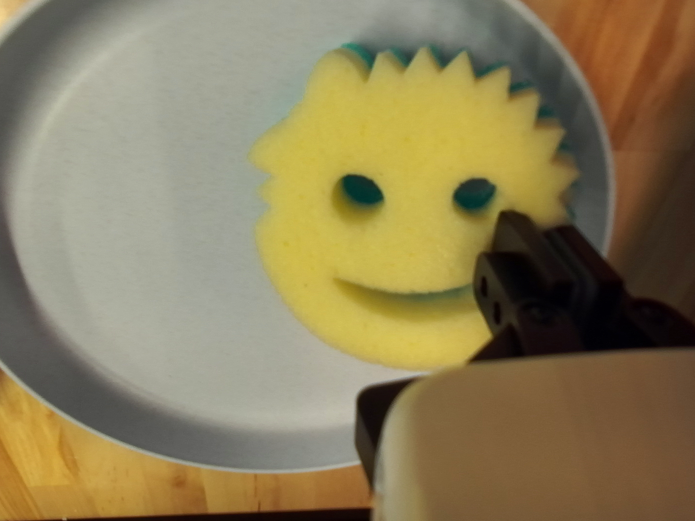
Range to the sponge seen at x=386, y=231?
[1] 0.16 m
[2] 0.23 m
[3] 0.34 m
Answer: 1
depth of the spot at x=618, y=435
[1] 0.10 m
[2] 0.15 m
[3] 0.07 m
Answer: 3
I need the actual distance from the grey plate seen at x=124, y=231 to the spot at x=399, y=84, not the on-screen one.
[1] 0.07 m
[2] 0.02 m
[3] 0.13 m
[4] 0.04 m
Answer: 3
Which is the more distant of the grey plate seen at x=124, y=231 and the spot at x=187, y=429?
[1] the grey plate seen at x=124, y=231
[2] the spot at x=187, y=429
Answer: 2
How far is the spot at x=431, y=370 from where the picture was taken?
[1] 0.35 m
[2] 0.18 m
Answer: 2
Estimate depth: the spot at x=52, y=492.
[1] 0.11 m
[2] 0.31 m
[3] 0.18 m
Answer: 2
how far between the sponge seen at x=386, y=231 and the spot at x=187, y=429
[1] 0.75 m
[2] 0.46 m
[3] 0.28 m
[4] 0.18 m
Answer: 4
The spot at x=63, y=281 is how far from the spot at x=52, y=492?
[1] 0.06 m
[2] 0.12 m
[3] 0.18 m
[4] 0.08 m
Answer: 3
